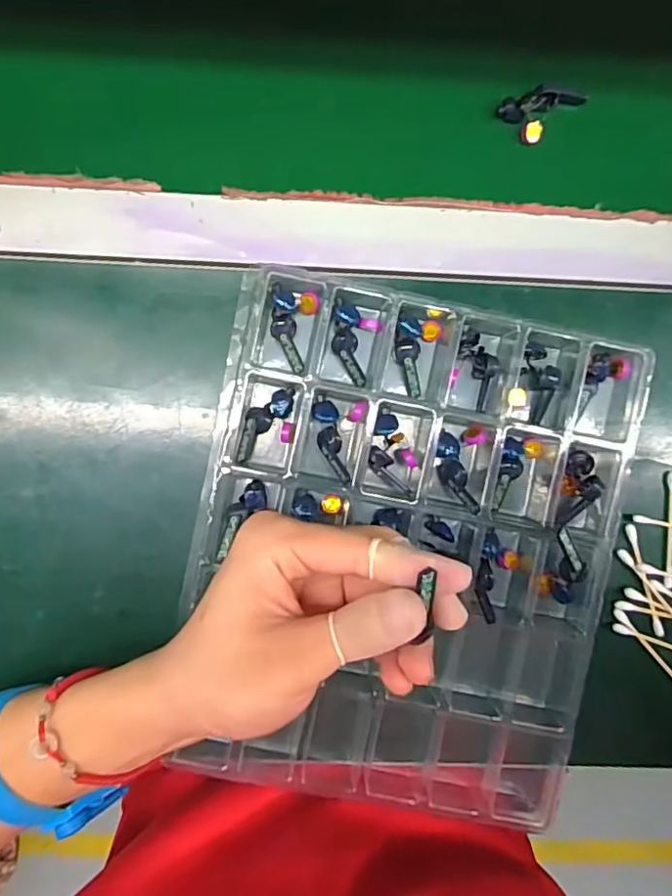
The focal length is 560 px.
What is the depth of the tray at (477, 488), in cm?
32.9
